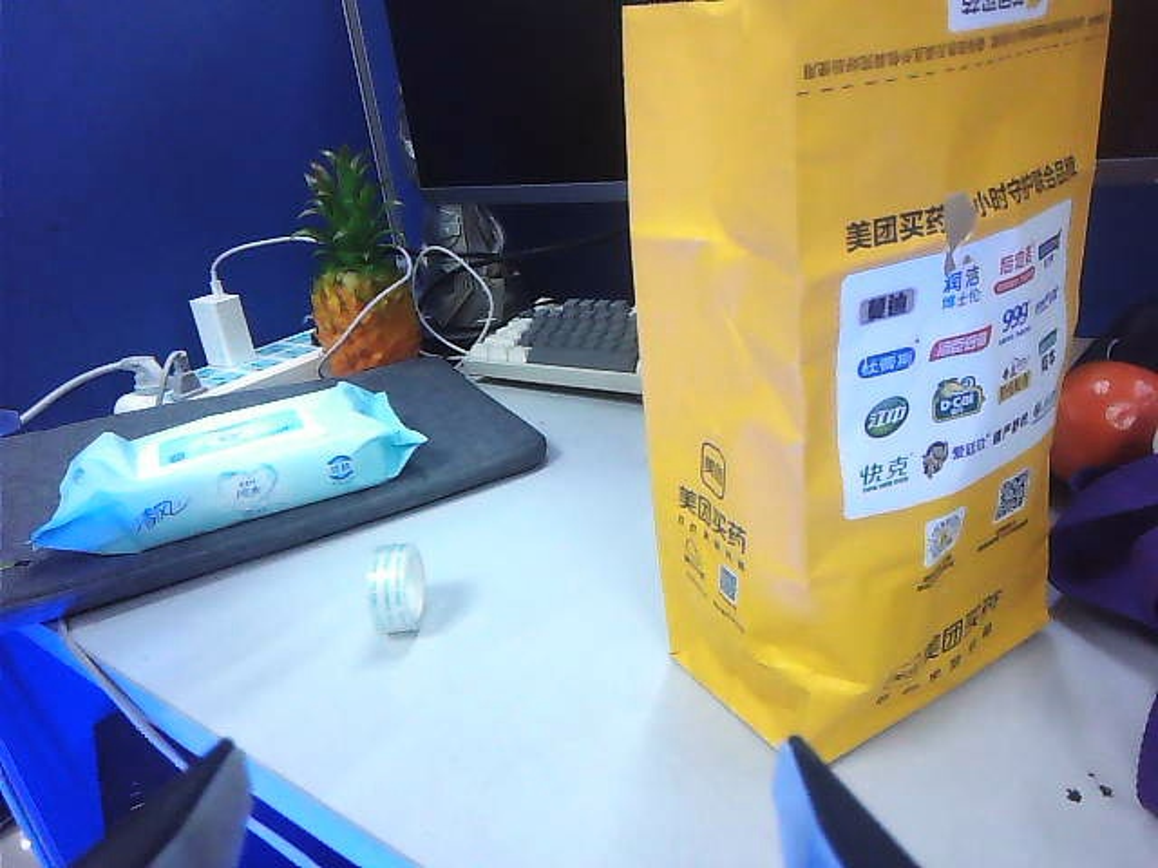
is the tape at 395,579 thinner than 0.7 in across no
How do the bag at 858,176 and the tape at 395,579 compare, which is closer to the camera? the bag
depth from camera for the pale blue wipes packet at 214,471 51.6 cm
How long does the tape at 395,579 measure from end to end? 4.6 cm
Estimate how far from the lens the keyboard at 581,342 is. 76.0 cm
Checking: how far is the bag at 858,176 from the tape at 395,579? 30.4 cm
